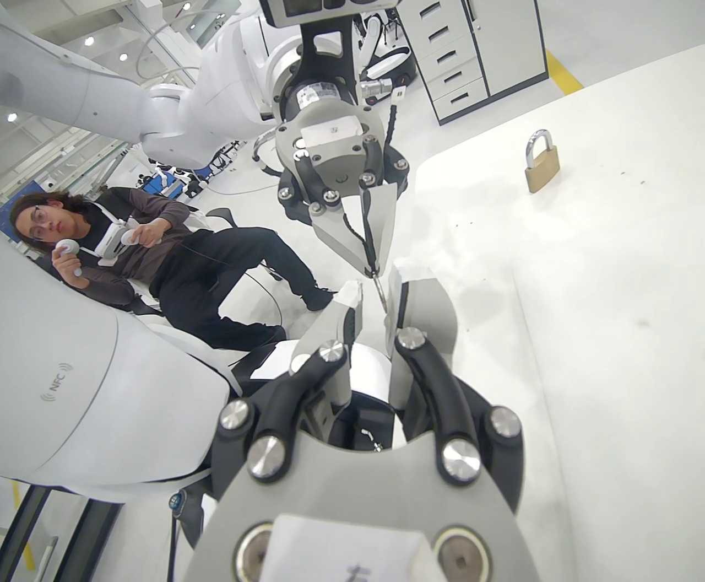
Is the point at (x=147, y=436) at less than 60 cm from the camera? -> yes
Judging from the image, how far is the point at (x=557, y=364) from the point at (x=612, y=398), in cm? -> About 3.8 cm, straight-line.
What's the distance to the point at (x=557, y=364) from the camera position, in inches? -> 7.5 in.
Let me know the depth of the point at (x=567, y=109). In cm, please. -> 34.9 cm or so.
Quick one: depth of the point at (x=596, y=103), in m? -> Close to 0.324 m.
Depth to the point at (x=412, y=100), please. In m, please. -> Estimated at 2.468 m.
